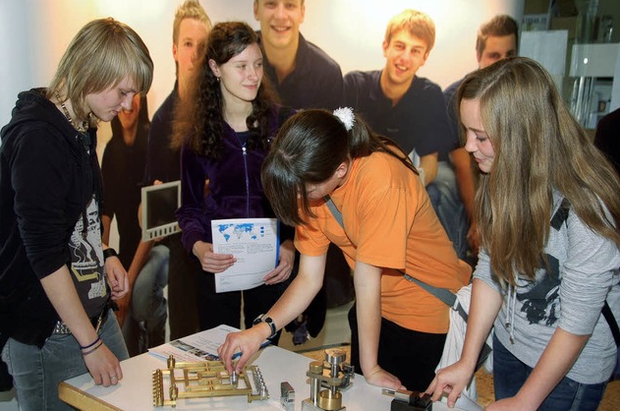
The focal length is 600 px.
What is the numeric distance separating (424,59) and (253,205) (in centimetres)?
188

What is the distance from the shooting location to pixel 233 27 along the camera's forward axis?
8.20ft

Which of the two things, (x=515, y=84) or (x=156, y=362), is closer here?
(x=515, y=84)

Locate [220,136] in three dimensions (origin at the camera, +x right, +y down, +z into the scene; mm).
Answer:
(-374, -290, 2515)

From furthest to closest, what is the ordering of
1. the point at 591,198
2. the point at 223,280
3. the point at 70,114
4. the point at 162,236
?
the point at 162,236 → the point at 223,280 → the point at 70,114 → the point at 591,198

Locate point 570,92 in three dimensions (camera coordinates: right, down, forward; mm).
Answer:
(1685, -728, 3881)

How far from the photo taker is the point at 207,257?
251cm

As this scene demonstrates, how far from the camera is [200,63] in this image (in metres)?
2.59

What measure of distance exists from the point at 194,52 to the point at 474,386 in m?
2.14

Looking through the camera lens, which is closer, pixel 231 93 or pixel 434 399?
pixel 434 399

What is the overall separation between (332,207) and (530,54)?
2.71 m

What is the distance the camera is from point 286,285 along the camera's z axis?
103 inches

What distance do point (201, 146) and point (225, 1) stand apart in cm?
112

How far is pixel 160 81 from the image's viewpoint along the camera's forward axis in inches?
121

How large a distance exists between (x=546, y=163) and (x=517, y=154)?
2.9 inches

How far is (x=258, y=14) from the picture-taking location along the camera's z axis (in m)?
3.40

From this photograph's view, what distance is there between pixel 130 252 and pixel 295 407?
1802mm

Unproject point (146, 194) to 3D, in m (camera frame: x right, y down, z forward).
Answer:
(-0.84, -0.06, 3.09)

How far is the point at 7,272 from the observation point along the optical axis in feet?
5.46

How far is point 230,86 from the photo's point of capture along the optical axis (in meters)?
2.52

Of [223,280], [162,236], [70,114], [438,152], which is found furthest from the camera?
[438,152]

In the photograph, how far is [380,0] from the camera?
373 centimetres
